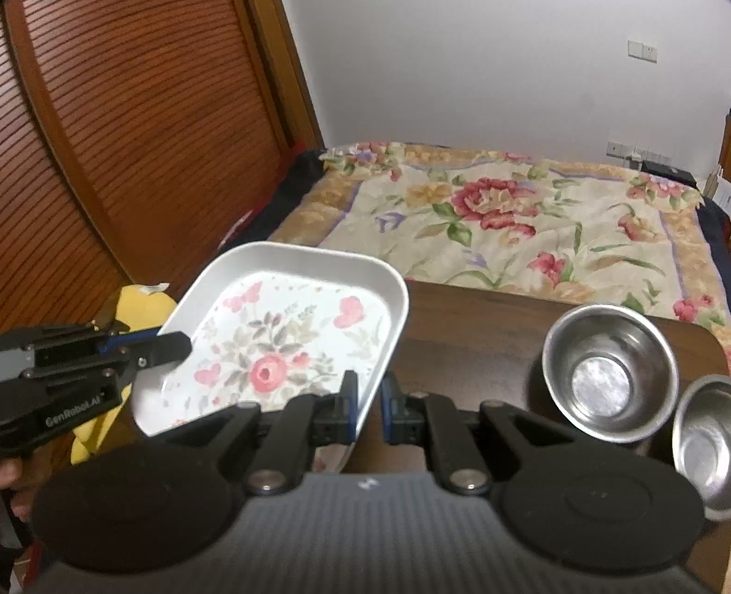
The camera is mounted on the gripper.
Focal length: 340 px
Looking at the point at (265, 390) and the point at (622, 128), what sits nearer the lens is the point at (265, 390).
Behind the point at (338, 254), at a greater camera distance, sits the point at (624, 166), by 1182 mm.
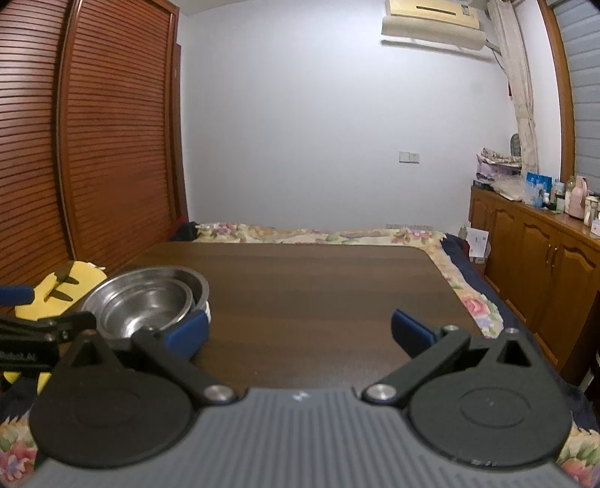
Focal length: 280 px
Looking at the point at (502, 294) and the point at (285, 93), what sits nearer the lens is the point at (502, 294).
Behind the point at (85, 122), at a greater camera distance, sits the point at (427, 25), by 760 mm.
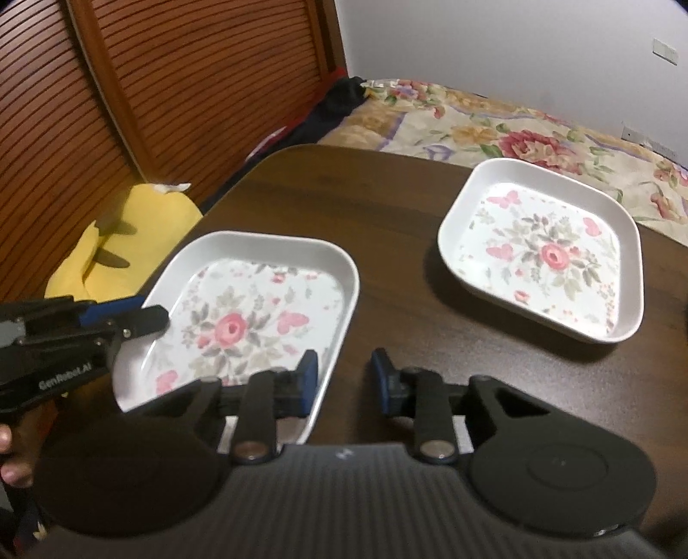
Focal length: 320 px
Looking at the point at (502, 54) and the point at (142, 131), what sits nearer the lens is the point at (142, 131).
Behind the point at (496, 350), at a greater camera distance, sits the point at (235, 64), by 460 mm.
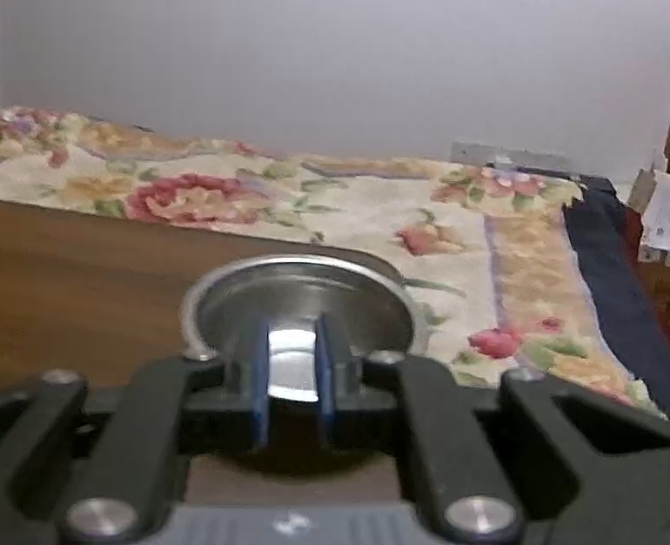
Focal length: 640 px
Looking at the point at (157, 307) and the point at (322, 57), what sits nearer the lens is the point at (157, 307).
